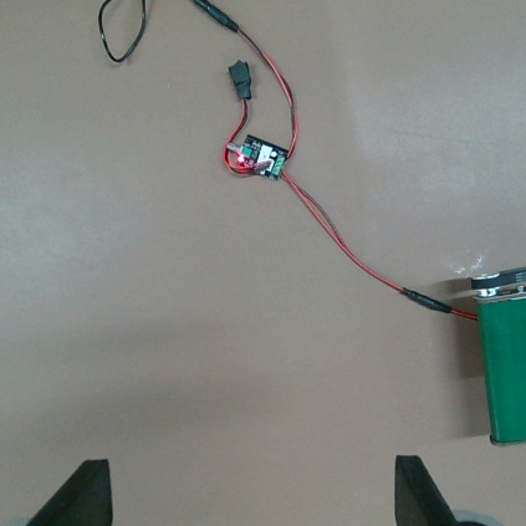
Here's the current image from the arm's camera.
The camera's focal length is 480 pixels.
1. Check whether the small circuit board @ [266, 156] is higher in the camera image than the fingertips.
yes
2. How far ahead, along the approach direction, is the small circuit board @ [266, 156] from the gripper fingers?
about 14.9 in
